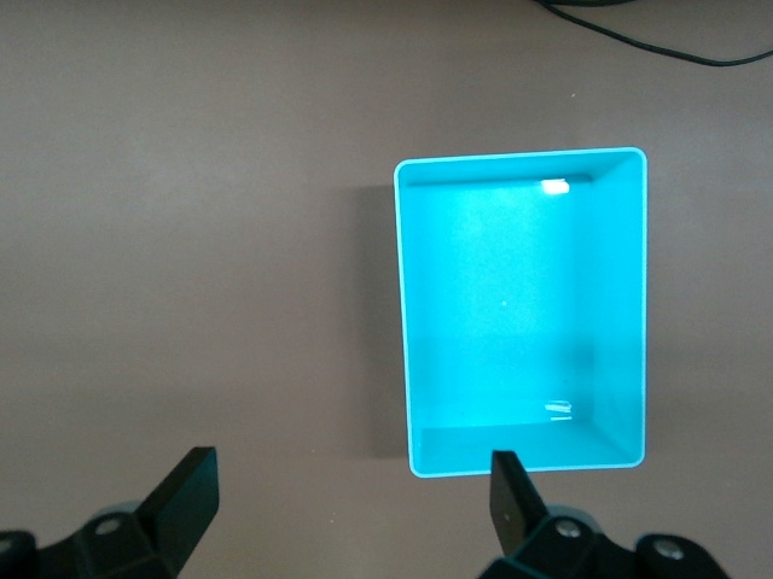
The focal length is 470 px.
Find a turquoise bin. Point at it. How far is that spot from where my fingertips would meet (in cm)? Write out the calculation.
Where the fingertips would meet: at (358, 461), depth ≈ 16.4 cm
Turquoise bin: at (522, 246), depth ≈ 54.2 cm
Forward = object depth - fingertip depth = 54.2 - 16.4 = 37.8 cm
Right of the fingertips ≈ 16.5 cm
Down from the fingertips ≈ -11.2 cm
Total distance = sqrt(forward^2 + right^2 + down^2) = sqrt(37.8^2 + 16.5^2 + (-11.2)^2) = 42.7 cm
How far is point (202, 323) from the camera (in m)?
0.563
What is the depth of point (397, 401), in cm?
56.9
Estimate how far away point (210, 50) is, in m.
0.527
